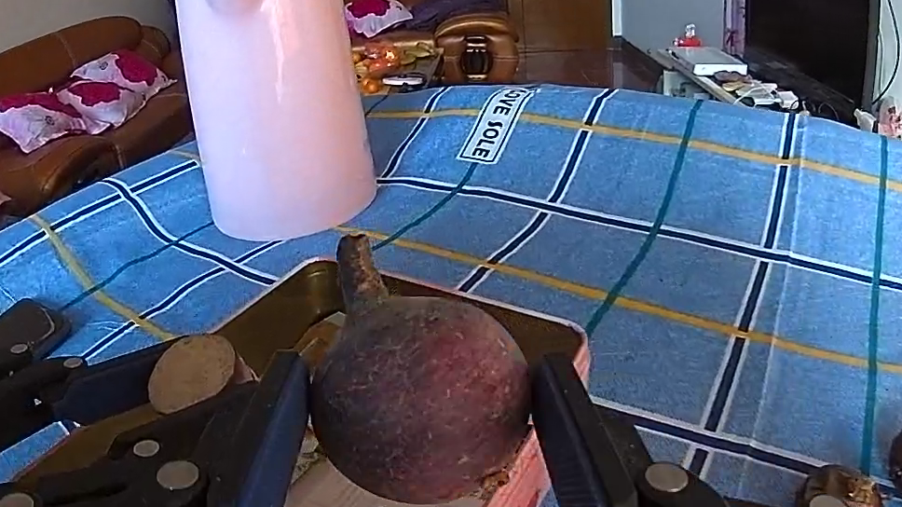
If the image were rotated 90 degrees counterclockwise, would the beet at (422, 384) be below or above the pink kettle at (272, 86)?
A. below B. above
Answer:
B. above
Suppose the wrist-camera picture is spun 180 degrees. Of the beet at (422, 384) or the pink kettle at (272, 86), which ends up closer to the image's bottom?
A. the beet B. the pink kettle
Answer:
B. the pink kettle
If a camera held a short fixed distance away must tile images to capture a whole object, which of the beet at (422, 384) or the pink kettle at (272, 86) would need fewer tiles?
A. the pink kettle B. the beet
Answer:
B. the beet
If the beet at (422, 384) were used as a stand-in for the size of the pink kettle at (272, 86), would that overestimate or underestimate the size of the pink kettle at (272, 86)?
A. underestimate B. overestimate
Answer:
A. underestimate
Would the pink kettle at (272, 86) need a longer hook than the beet at (422, 384) to pull it in to the camera?
A. yes B. no
Answer:
A. yes
If the aim is to nudge the beet at (422, 384) so it ends up further from the pink kettle at (272, 86), should the gripper contact the beet at (422, 384) on its right or left side from the camera's perspective?
A. left B. right
Answer:
A. left
